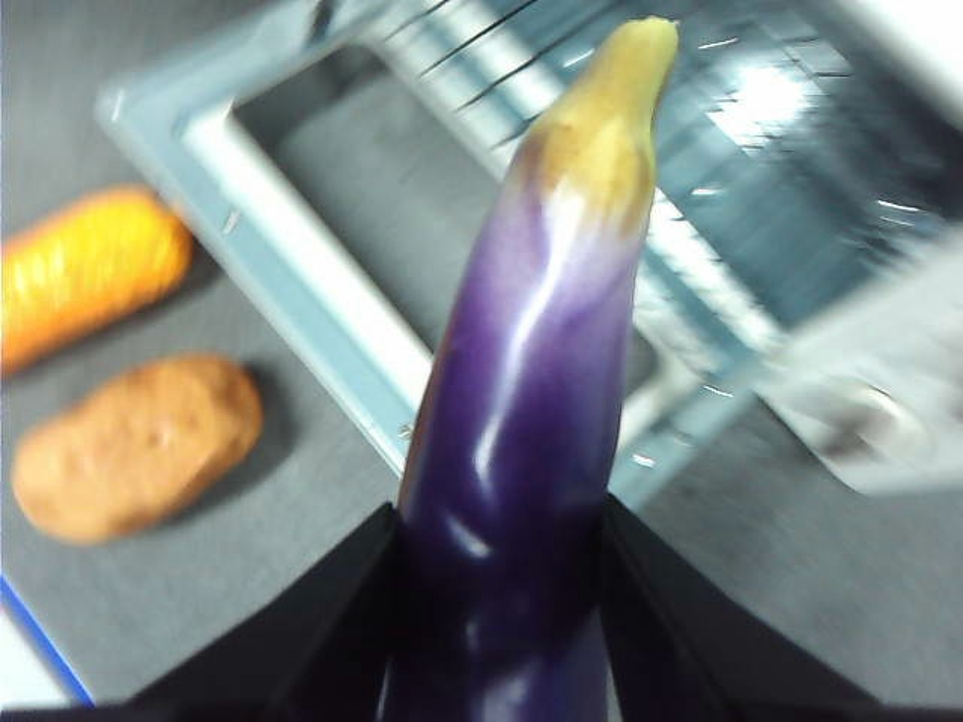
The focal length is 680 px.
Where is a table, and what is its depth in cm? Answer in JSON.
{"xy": [227, 587], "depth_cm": 29.4}
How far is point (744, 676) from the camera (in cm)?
6.9
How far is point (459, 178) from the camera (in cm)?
36.6
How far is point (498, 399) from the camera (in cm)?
9.3
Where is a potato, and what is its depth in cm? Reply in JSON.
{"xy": [136, 442], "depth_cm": 25.6}
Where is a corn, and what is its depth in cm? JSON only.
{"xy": [82, 273], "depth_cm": 29.0}
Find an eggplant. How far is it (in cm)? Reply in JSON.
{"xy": [521, 436], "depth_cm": 9.3}
